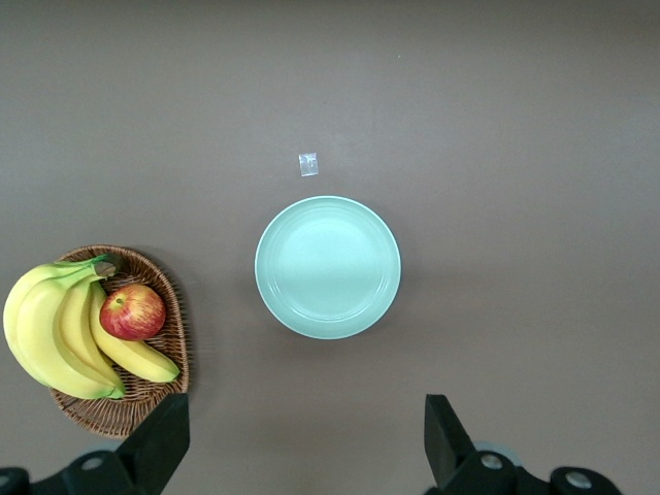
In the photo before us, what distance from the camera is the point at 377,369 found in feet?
1.920

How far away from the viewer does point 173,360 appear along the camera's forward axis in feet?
1.869

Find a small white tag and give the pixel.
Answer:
(307,164)

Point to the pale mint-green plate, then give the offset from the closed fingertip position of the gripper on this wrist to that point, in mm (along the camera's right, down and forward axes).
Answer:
(328, 267), offset (4, -40, 397)

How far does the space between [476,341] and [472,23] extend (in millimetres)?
435

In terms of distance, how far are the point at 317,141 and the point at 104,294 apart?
0.359 meters

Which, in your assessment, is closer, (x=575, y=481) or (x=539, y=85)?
(x=575, y=481)

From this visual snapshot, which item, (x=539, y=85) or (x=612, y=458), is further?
(x=612, y=458)

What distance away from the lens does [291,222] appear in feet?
1.794

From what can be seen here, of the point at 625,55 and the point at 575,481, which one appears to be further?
the point at 625,55

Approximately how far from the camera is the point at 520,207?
1.807 ft

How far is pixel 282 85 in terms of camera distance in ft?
1.757

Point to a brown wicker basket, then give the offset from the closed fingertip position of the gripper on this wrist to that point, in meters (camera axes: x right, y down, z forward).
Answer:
(129, 411), offset (-0.290, 0.173, 0.419)

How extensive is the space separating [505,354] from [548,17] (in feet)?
1.513

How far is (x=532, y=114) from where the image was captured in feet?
1.753

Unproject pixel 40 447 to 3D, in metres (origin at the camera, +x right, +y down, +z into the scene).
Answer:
(-0.451, 0.301, 0.612)

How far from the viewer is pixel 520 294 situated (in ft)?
1.859

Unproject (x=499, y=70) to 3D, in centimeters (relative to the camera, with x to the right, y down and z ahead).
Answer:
(22.1, -24.1, 52.8)

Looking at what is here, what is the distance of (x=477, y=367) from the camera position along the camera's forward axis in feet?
1.908

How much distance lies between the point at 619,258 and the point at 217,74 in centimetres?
61.2
